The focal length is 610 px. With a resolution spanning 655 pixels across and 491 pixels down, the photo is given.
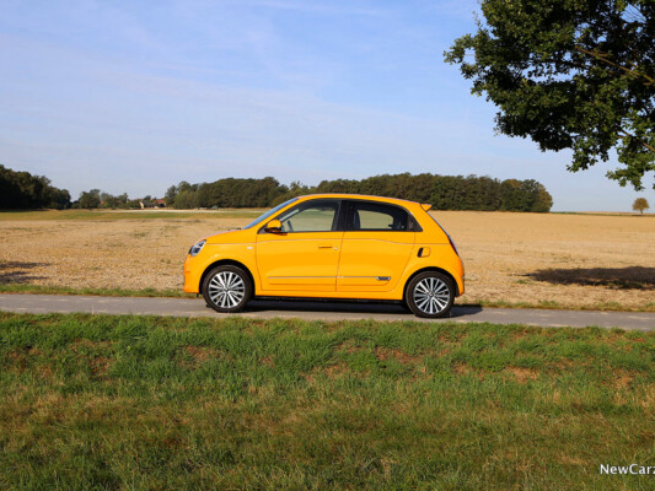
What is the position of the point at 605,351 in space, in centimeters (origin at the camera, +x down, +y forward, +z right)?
(137, 794, 359)

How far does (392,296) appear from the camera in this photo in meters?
9.75

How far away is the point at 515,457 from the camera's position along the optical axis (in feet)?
16.0

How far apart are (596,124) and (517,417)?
10.9 m

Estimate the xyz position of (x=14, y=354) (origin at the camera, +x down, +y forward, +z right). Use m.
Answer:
(1.34, 7.57, -3.86)

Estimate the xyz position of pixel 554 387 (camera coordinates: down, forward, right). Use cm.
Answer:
(161, 697, 258)

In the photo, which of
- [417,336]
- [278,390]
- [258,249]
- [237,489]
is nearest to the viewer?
[237,489]

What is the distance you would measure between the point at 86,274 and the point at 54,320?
1024cm

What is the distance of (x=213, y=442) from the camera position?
16.6 feet

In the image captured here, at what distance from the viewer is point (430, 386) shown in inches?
270

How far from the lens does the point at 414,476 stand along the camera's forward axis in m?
4.40

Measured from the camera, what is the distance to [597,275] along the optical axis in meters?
22.2

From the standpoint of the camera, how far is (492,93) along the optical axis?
1639 centimetres

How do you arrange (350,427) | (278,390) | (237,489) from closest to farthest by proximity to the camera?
1. (237,489)
2. (350,427)
3. (278,390)

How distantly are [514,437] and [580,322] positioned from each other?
16.8ft

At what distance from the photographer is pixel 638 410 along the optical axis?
20.3 ft

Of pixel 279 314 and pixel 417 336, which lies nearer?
pixel 417 336

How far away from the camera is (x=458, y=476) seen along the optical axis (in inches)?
176

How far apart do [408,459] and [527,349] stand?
385 cm

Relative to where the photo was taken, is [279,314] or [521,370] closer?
[521,370]

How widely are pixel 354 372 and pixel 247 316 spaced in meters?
2.52

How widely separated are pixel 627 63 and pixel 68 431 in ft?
51.1

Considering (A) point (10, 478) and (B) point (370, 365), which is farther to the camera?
(B) point (370, 365)
